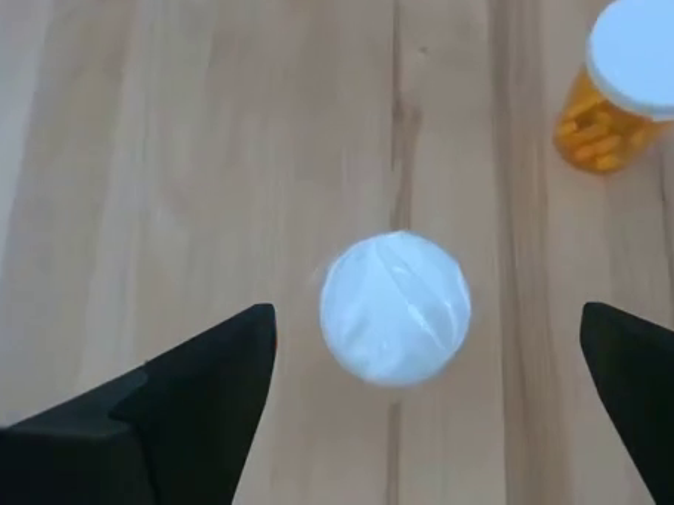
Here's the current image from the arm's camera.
Sideways move to line up with the round white cap seen at (395, 291), please.

Just about 0.8 centimetres left.

The bottle seen at (655, 71): left or right of the hand?

Right, as far as I can tell.

How much more must the gripper move forward for its fingers to be level with the bottle seen at (655, 71)?

Around 6.4 centimetres to go.

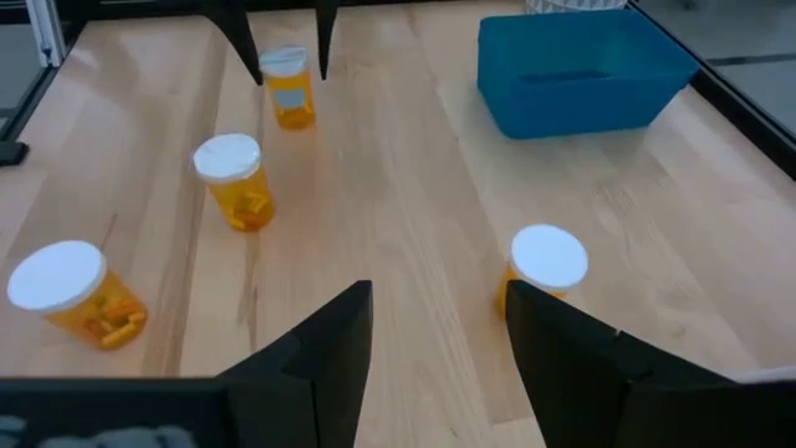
Sideways move to line up with the white cap seen at (56, 278), please.

Just about 20.0 centimetres left.

How much more must the gripper move forward for its fingers to be level with the white cap seen at (56, 278)?

Around 9.9 centimetres to go.

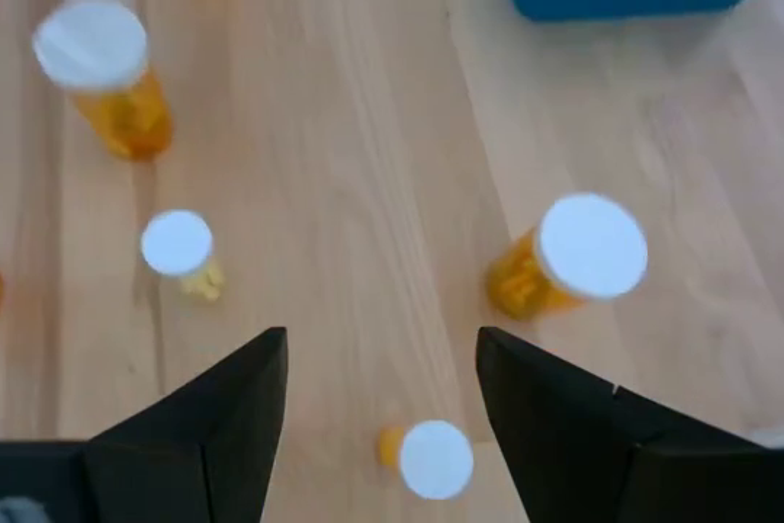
Sideways move to line up with the slim bottle seen at (90, 37), please.

Just about 11.5 centimetres left.

How much more must the gripper move forward for its fingers to be level with the slim bottle seen at (90, 37)?

Around 12.3 centimetres to go.

